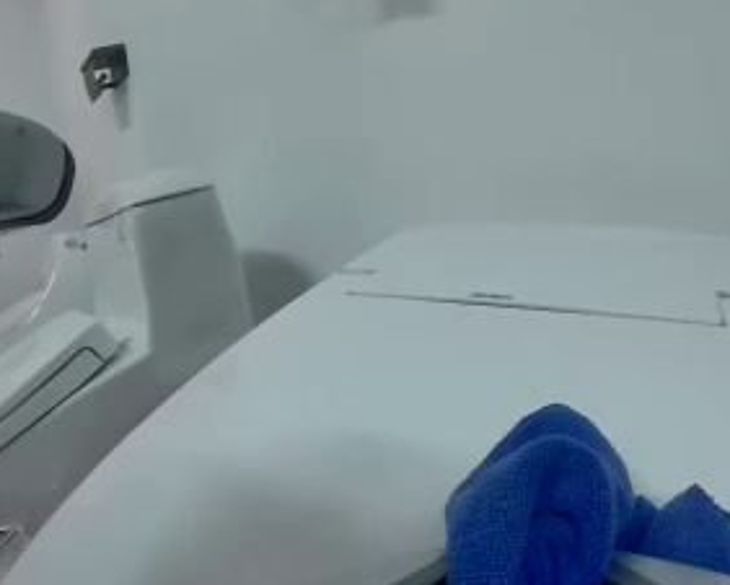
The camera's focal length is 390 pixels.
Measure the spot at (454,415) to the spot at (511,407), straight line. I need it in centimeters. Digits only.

2.9

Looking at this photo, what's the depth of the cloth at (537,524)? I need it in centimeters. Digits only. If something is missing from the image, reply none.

7.3

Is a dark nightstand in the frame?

No.

